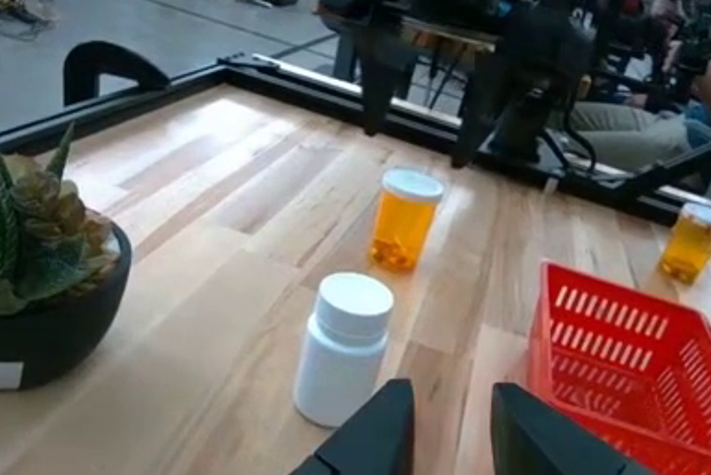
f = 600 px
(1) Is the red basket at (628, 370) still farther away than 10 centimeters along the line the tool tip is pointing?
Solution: Yes
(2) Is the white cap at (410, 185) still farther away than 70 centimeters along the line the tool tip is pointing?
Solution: No
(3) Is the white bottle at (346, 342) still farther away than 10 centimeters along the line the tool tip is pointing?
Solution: Yes
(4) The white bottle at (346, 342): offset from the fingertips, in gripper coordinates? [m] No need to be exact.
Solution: Left by 0.04 meters, down by 0.05 meters and forward by 0.15 meters
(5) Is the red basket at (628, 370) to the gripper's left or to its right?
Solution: Right
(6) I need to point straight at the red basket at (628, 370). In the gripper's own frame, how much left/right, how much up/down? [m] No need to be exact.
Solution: Right by 0.14 meters and down by 0.12 meters
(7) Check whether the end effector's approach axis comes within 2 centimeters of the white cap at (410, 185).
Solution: Yes
